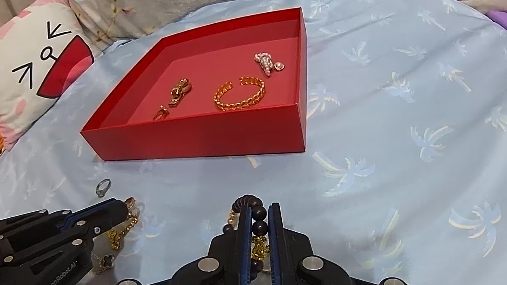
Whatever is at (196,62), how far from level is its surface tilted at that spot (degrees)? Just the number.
3
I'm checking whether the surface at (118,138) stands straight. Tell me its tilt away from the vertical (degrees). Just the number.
0
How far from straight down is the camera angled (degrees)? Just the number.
48
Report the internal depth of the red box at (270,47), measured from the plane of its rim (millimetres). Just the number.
47
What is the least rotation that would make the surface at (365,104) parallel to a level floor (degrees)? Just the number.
0
